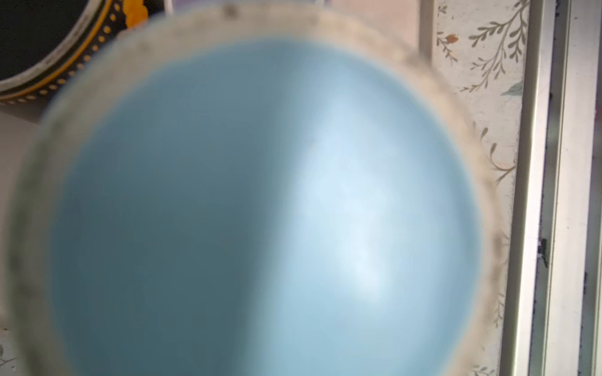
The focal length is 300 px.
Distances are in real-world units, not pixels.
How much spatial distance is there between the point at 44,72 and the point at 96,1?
32 mm

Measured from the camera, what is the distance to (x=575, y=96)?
8.75 inches

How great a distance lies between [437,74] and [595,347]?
0.641 feet

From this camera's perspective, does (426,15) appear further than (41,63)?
Yes

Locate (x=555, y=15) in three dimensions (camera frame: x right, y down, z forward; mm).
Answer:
(178, -114, 225)

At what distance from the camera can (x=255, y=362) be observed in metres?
0.064

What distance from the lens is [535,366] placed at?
0.703 ft

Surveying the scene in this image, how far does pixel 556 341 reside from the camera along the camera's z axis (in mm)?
214

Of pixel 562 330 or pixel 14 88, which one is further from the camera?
pixel 562 330

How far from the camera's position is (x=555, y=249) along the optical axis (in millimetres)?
217

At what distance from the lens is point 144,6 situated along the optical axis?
0.127 metres

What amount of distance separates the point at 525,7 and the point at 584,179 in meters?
0.119

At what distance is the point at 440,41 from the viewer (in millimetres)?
223

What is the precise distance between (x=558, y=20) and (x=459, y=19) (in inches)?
2.68

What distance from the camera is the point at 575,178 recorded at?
0.220 meters

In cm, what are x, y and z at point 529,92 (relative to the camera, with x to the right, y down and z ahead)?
(15.7, -6.2, 22.2)

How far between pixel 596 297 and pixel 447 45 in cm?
18.5

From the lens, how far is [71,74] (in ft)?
0.365

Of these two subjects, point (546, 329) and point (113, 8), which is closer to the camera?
point (113, 8)

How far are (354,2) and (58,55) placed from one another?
0.191 metres

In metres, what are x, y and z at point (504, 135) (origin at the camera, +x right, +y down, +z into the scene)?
(0.139, -0.035, 0.220)
